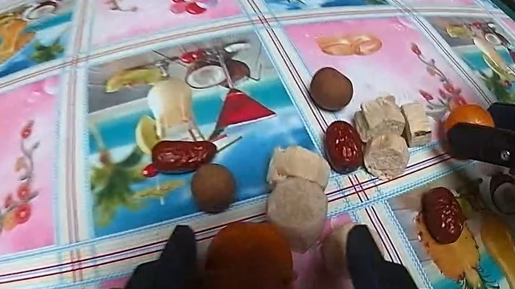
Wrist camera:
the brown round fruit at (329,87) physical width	2.5 cm
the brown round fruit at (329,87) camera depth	18.1 cm
